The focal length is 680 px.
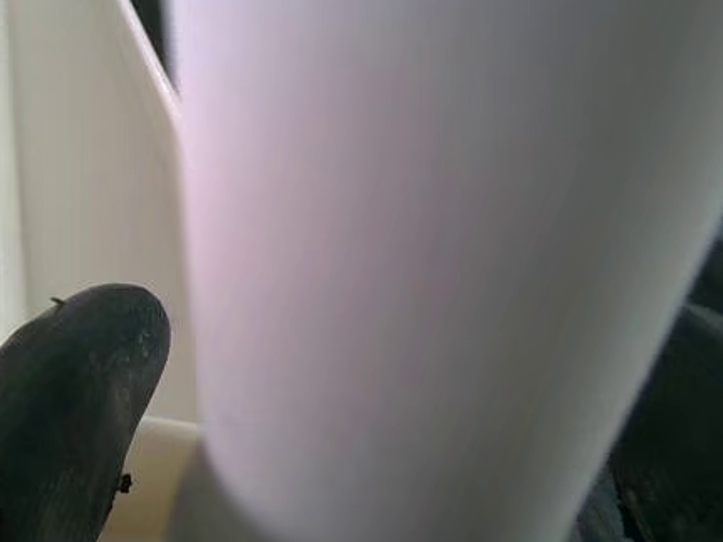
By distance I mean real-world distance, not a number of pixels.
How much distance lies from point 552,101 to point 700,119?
0.091ft

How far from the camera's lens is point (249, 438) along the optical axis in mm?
65

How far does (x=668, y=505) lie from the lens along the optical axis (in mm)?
70

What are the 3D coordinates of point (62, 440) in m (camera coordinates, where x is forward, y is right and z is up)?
(0.060, -0.027, -0.016)

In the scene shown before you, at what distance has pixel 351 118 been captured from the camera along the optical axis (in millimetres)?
48

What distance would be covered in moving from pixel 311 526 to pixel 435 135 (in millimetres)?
37

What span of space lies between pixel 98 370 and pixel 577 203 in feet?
0.158

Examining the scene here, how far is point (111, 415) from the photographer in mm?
67

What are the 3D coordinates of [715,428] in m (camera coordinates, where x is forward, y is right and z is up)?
(0.068, 0.034, -0.015)

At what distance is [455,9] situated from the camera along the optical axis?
42 millimetres

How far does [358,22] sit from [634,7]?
17mm

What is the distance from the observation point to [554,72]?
4.3cm

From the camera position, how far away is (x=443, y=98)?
4.5 centimetres

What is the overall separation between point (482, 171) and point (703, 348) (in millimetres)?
37

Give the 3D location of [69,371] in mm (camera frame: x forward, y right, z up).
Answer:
(65, -29, -10)

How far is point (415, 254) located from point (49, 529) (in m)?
0.040

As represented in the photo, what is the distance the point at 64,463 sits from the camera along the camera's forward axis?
0.195 ft

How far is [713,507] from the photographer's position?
67 mm
